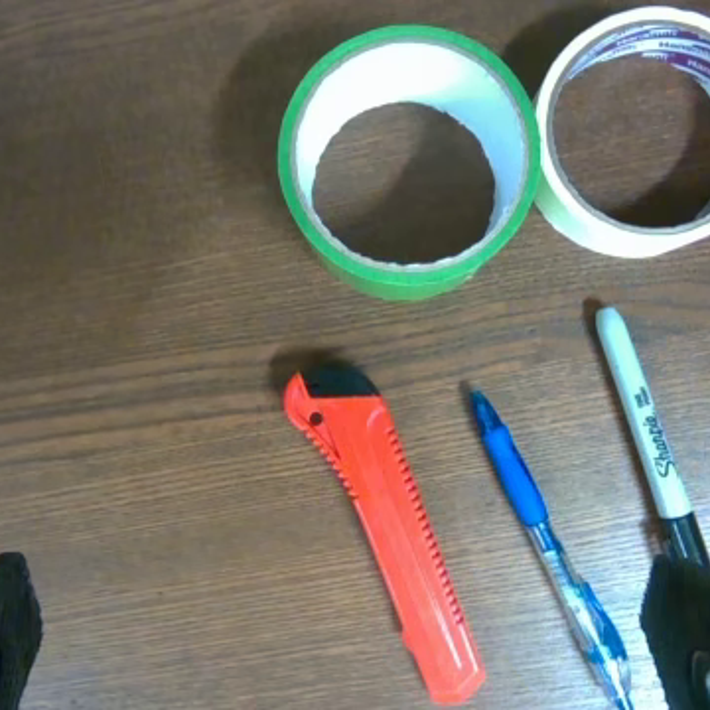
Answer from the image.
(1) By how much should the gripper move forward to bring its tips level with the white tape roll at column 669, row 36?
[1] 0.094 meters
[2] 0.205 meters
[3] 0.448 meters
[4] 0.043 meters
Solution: 2
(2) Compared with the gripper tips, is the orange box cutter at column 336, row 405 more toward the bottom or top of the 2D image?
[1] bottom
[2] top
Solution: 2
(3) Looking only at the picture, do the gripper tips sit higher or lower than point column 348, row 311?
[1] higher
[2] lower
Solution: 2
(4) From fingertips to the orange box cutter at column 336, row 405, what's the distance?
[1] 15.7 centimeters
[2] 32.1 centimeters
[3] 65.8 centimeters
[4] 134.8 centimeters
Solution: 1
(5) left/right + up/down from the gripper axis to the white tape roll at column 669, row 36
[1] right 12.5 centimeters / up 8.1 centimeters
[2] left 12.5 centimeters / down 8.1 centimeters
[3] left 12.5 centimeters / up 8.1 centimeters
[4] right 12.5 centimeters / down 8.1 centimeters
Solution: 1
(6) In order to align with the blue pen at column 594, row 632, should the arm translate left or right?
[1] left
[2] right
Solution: 2
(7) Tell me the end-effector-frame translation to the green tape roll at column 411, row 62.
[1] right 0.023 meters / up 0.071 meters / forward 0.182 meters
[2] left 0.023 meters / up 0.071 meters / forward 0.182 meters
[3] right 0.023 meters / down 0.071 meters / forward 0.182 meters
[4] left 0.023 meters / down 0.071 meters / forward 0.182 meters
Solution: 1
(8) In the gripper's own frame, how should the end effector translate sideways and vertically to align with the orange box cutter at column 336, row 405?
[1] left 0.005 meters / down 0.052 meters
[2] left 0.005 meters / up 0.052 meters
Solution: 1
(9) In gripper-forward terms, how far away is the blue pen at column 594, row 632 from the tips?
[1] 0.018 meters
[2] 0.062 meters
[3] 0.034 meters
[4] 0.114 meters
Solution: 4
